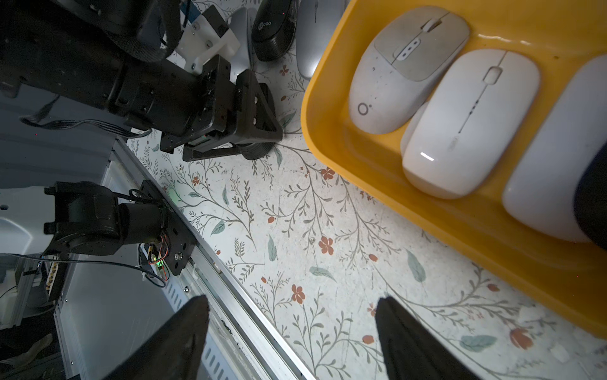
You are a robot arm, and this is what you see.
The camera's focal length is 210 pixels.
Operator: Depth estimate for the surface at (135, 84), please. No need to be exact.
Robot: 15 centimeters.
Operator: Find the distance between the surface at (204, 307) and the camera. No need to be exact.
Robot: 9 centimeters.
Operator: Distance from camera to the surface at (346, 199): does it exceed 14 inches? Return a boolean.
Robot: False
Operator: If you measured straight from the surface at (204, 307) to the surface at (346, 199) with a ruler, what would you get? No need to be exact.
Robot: 17 centimeters.
